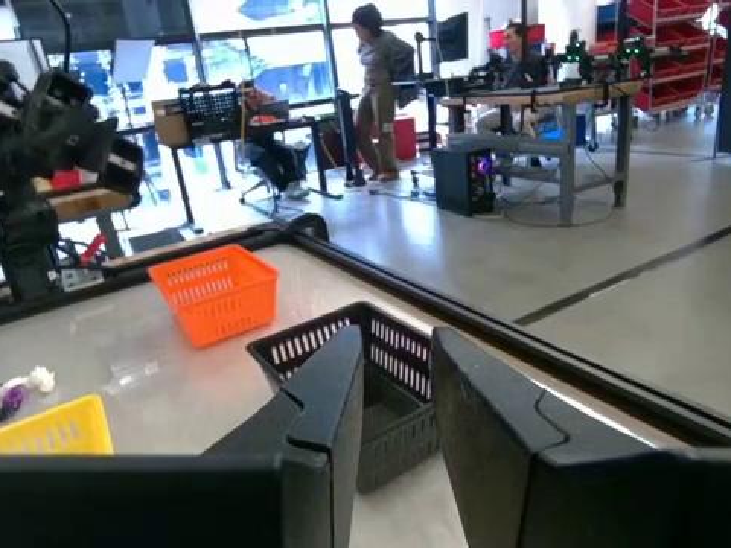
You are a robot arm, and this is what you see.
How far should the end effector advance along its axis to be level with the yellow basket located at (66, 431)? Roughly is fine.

around 17 cm

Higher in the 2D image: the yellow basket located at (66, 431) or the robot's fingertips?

the robot's fingertips

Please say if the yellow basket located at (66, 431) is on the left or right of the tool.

left

